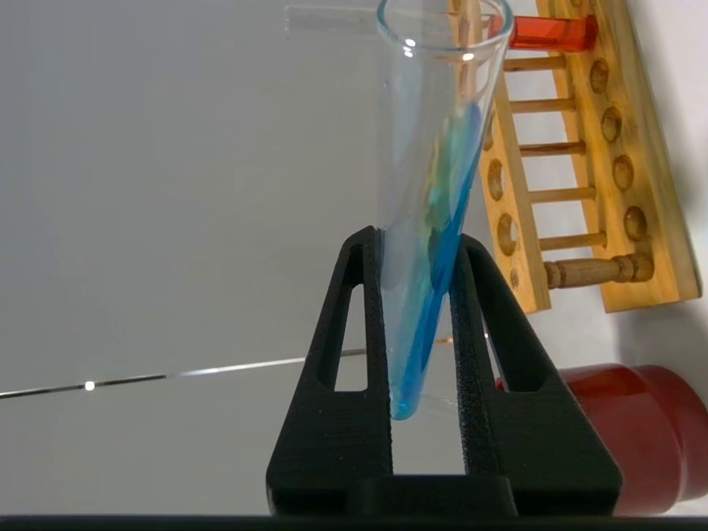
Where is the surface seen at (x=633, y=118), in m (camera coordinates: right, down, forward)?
(0.149, -0.078, 0.245)

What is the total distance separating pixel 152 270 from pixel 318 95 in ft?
0.77

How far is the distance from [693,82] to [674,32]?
1.15 inches

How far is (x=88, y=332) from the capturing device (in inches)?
16.91

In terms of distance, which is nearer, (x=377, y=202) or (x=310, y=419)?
(x=310, y=419)

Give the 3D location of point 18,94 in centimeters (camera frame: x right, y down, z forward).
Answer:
(-30.9, -15.8, 44.4)

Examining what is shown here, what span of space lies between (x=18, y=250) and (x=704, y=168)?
511 millimetres

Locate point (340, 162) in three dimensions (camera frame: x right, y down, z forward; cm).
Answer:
(-1.3, -10.2, 47.2)

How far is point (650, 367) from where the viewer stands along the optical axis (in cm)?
26.0

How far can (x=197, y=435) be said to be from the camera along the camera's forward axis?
1.397 ft

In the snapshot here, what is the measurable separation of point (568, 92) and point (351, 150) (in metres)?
0.22

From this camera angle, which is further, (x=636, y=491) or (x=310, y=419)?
(x=636, y=491)

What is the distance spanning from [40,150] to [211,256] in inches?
7.14

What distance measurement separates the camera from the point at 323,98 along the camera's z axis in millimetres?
478

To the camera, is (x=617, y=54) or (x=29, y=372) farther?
(x=29, y=372)

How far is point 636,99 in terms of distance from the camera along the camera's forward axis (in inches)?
9.71

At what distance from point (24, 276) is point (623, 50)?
49.0cm

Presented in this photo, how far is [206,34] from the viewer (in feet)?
1.54

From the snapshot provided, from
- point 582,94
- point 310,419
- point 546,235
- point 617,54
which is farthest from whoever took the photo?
point 546,235

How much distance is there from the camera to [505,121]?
0.785ft

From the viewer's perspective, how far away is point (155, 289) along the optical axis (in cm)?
44.0

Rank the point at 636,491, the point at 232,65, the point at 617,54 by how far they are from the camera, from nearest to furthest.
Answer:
the point at 636,491 < the point at 617,54 < the point at 232,65

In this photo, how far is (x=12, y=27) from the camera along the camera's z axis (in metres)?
0.45
